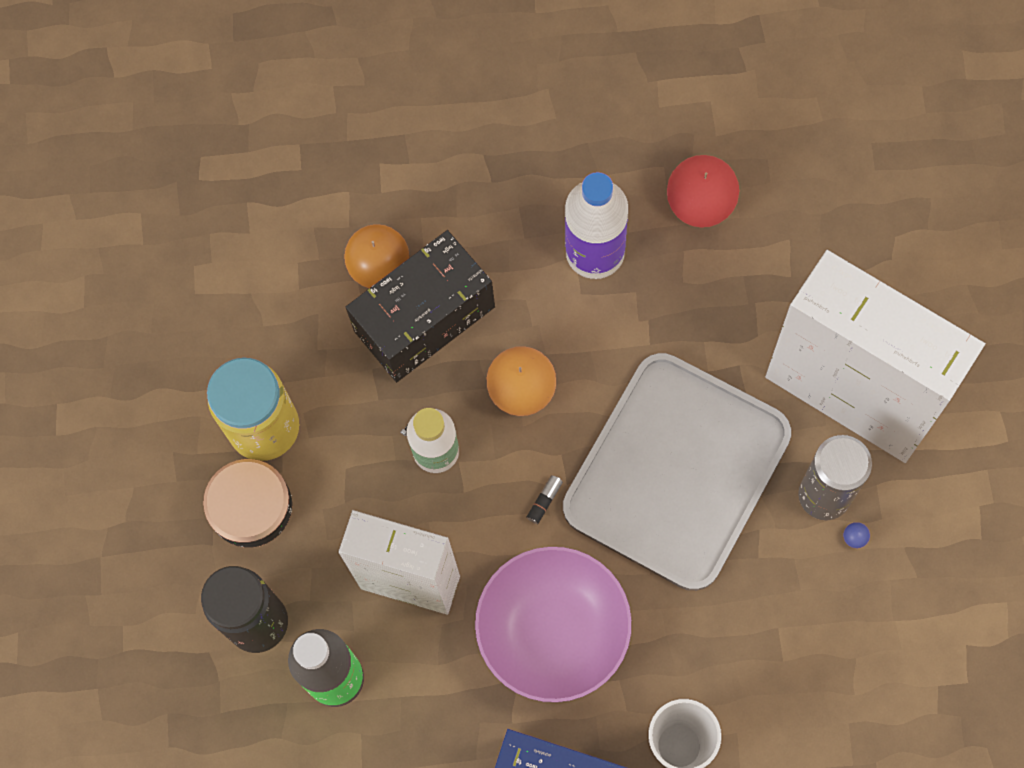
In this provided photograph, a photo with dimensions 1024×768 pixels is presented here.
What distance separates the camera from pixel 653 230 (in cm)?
187.1

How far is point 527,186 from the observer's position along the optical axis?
1890 mm

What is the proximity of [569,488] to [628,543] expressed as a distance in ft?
0.264

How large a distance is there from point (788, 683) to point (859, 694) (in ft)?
0.226

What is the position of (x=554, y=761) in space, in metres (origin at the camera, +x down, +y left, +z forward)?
(0.350, -0.039, 1.643)

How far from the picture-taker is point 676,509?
5.829 feet

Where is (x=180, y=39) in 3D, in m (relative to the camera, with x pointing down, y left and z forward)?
(-0.381, 0.367, 1.957)

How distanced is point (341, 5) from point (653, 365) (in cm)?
54.1

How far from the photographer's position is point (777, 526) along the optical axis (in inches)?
69.74

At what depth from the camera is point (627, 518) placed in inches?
69.90

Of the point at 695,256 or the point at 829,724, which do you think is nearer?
the point at 829,724

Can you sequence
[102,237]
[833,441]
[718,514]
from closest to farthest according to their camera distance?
[833,441] < [718,514] < [102,237]

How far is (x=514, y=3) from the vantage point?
1957 millimetres

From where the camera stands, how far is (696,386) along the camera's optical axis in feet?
5.953

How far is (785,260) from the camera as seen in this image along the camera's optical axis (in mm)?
1856

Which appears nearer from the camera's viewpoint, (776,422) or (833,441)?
(833,441)

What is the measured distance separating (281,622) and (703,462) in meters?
0.450
